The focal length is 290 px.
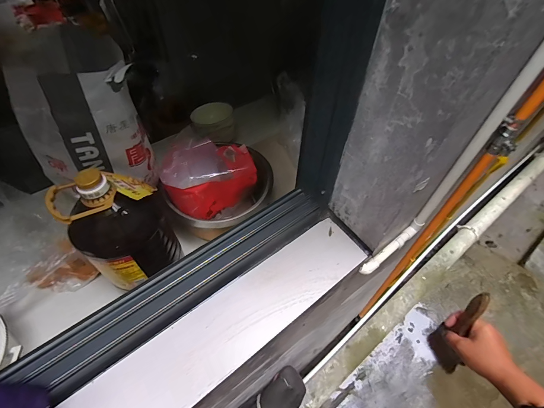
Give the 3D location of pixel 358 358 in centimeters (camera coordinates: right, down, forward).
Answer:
(41.8, 74.8, 137.8)

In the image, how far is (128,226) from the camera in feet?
1.821

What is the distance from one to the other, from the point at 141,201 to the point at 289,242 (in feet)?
1.039

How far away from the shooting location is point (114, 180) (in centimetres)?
54.0

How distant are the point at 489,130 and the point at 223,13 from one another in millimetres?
985

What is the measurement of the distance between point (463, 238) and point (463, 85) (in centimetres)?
202.8

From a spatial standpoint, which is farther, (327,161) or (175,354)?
(327,161)

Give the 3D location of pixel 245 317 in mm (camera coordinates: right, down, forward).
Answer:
(-48, 211, 528)

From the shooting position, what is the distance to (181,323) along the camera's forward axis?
0.513m

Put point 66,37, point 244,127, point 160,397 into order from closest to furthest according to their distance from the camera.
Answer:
point 160,397 → point 66,37 → point 244,127

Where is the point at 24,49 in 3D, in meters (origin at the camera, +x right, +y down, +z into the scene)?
(-0.438, -0.274, 0.506)

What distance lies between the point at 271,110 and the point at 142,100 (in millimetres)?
1370

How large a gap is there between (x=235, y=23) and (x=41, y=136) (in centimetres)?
81.9

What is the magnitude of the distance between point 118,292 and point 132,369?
24.0 cm

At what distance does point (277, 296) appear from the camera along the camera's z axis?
0.556m

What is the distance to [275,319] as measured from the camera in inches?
21.17

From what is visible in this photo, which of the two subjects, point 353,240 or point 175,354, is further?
point 353,240

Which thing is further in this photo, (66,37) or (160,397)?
(66,37)

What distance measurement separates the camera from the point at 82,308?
2.149ft

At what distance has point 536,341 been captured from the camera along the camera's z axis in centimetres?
177.5

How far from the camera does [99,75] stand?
48.0 centimetres

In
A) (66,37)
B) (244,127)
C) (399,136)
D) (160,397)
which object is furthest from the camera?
(244,127)

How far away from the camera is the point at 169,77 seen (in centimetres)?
203.9
